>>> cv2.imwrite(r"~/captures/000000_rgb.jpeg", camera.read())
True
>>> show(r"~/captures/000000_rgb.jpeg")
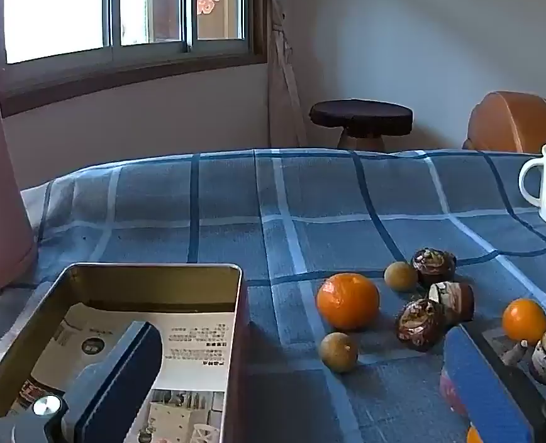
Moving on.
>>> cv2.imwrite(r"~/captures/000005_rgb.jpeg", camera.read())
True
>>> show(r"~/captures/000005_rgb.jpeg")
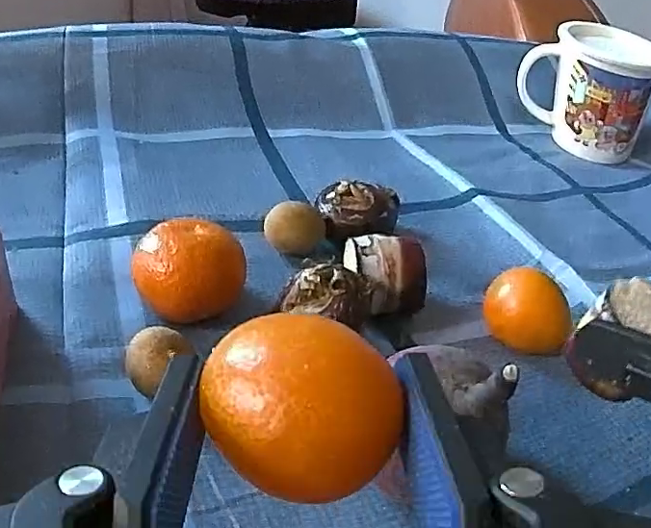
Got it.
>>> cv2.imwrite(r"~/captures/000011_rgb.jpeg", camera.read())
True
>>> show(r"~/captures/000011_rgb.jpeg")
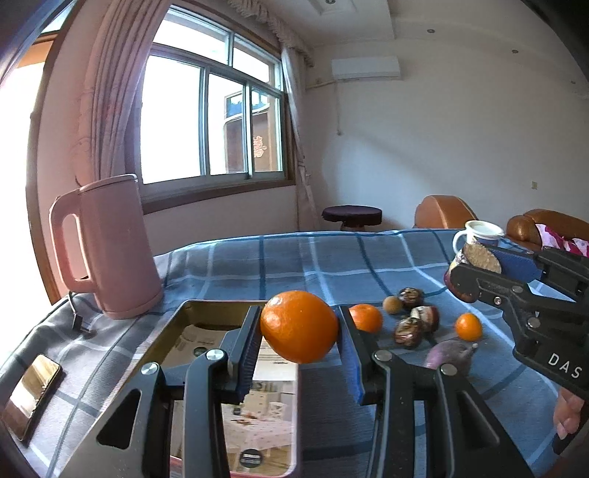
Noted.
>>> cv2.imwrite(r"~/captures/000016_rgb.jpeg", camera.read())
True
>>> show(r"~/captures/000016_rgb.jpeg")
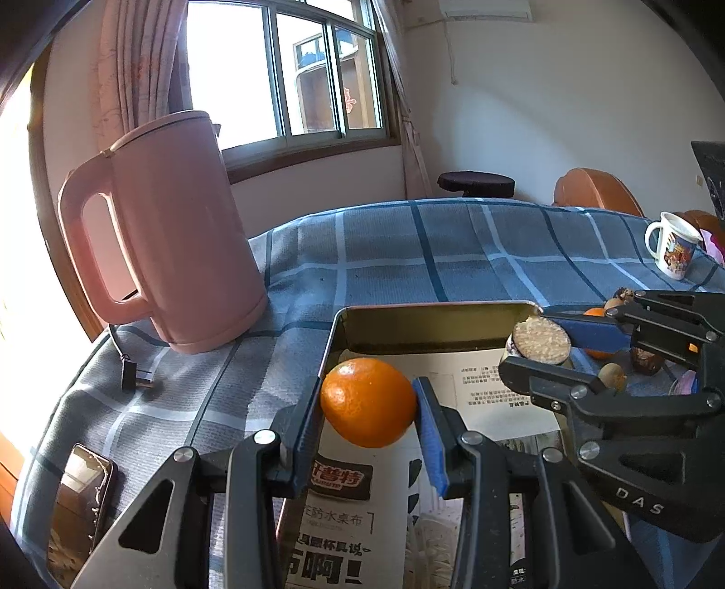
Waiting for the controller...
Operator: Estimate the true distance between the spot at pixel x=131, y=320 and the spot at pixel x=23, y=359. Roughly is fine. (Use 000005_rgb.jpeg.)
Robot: 0.05 meters.
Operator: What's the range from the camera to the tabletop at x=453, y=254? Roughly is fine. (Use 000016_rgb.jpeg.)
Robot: 0.32 meters.
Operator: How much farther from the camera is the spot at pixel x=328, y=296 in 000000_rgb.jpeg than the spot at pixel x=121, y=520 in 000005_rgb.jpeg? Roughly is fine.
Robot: 0.21 meters.
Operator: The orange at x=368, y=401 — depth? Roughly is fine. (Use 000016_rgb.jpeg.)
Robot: 0.10 meters.
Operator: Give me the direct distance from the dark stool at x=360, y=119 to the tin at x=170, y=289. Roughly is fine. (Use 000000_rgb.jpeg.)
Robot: 1.97 meters.
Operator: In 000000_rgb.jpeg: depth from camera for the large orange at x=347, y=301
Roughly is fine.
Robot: 0.27 meters.
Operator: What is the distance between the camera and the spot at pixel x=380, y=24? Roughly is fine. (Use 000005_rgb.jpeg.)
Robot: 2.47 meters.
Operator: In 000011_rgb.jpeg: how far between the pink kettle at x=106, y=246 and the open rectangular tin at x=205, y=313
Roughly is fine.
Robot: 0.20 meters.
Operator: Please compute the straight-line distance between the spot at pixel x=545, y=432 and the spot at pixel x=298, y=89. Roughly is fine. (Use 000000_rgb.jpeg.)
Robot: 2.82 meters.
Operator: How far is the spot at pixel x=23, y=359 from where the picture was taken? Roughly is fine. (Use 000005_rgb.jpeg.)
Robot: 0.21 meters.
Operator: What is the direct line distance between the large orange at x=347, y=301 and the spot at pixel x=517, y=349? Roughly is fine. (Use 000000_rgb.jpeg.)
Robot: 0.13 meters.
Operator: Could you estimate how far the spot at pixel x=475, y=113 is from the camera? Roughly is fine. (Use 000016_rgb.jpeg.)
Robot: 1.84 meters.
